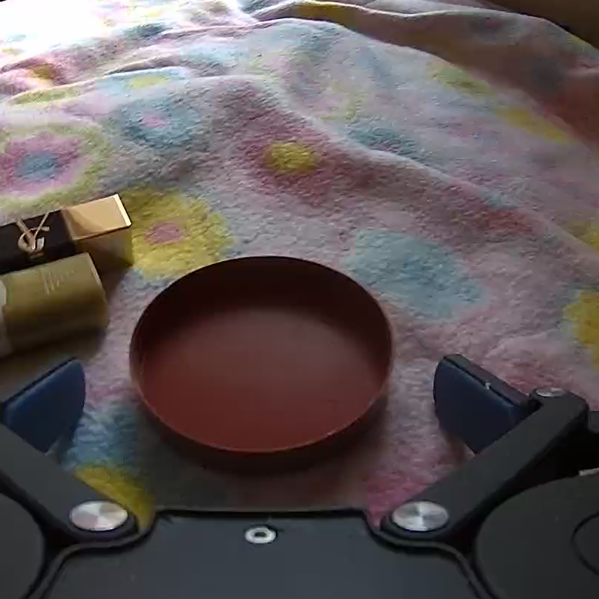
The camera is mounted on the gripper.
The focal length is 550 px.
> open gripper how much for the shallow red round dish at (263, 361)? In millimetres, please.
68
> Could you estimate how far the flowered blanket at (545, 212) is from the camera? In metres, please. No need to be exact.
0.23
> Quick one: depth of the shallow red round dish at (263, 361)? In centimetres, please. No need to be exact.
14
